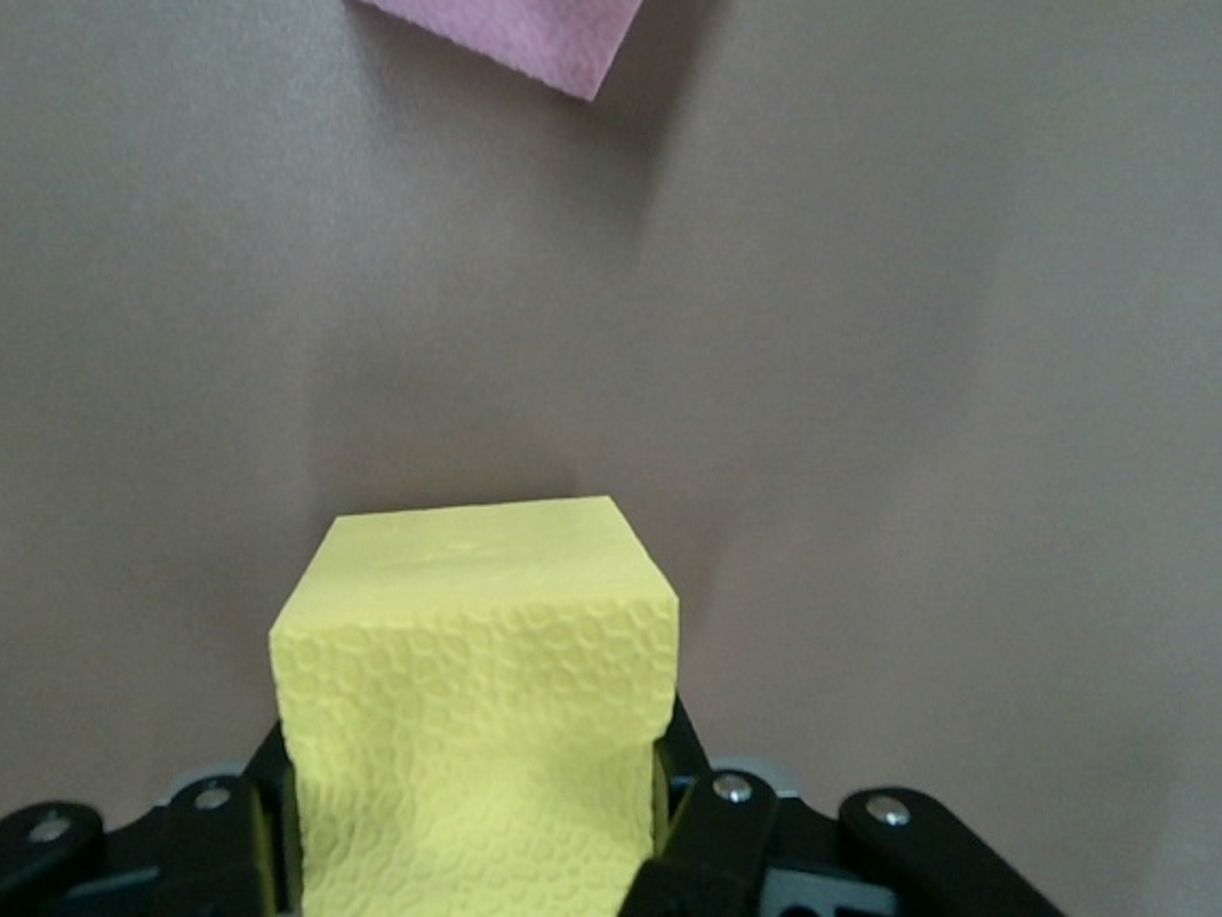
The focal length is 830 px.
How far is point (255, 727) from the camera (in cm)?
18.9
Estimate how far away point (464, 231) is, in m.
0.184
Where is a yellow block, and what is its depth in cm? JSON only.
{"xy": [475, 659], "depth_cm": 11.8}
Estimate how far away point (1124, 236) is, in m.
0.196
